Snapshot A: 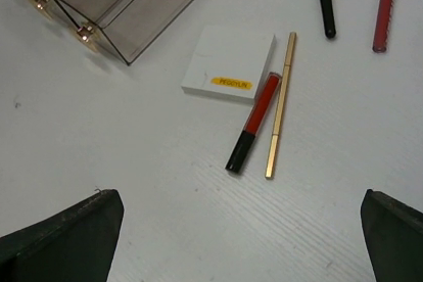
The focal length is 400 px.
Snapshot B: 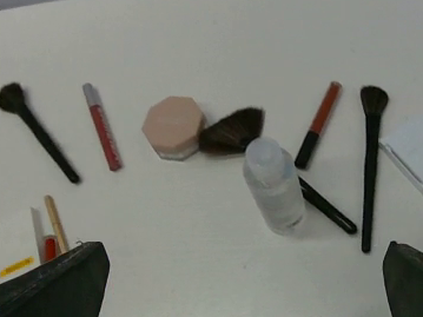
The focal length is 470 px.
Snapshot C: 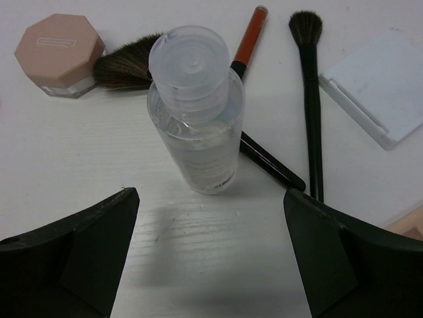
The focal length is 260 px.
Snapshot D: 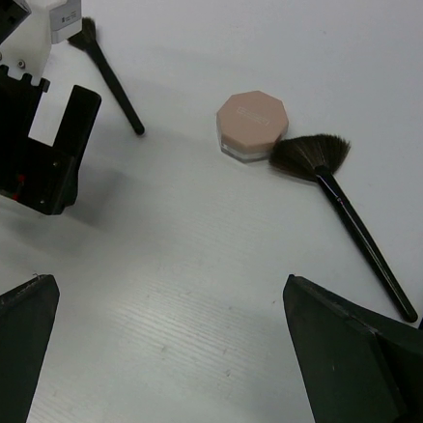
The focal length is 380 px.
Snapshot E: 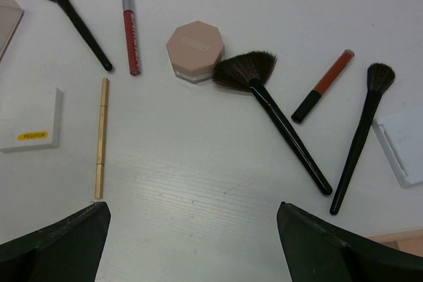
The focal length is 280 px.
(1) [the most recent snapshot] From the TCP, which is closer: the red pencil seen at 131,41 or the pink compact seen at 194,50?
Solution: The pink compact.
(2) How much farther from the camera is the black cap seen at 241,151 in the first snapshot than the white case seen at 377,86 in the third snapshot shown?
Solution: 158mm.
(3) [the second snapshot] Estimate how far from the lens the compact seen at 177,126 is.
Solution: 476mm.
